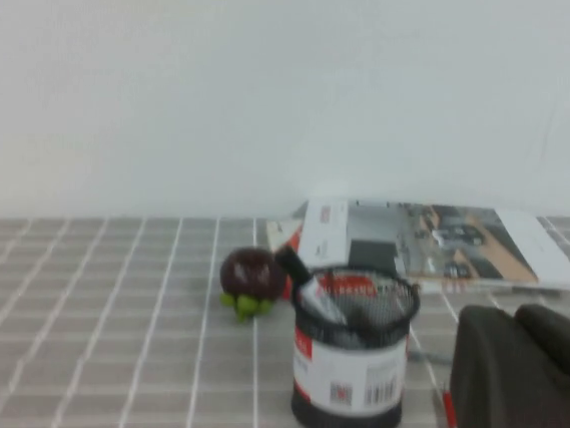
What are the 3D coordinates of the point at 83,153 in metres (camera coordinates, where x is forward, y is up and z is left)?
(0.758, 0.075, 0.252)

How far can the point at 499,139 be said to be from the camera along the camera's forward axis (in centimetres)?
76.2

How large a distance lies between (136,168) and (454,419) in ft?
1.631

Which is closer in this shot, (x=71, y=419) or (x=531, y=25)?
(x=71, y=419)

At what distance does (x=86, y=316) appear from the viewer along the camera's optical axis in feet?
1.878

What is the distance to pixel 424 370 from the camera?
50.0 cm

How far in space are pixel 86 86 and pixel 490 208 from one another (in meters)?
0.515

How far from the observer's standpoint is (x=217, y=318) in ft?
1.867

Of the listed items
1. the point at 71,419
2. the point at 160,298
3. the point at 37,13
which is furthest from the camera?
the point at 37,13

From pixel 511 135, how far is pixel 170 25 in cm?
43.0

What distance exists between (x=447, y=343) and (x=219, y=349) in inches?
7.80

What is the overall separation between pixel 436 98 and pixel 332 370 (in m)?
0.442

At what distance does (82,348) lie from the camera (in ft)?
1.719

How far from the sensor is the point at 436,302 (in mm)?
597

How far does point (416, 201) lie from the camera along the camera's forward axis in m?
0.795

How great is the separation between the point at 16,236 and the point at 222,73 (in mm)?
321

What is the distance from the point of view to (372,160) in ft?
2.531

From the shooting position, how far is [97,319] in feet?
1.860

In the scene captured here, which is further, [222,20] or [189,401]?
[222,20]

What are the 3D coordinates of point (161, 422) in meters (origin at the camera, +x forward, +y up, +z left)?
(0.439, -0.152, 0.089)

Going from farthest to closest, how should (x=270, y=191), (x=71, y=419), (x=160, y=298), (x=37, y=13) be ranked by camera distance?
1. (x=270, y=191)
2. (x=37, y=13)
3. (x=160, y=298)
4. (x=71, y=419)

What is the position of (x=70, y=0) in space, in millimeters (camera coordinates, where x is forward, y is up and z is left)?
(677, 237, 238)
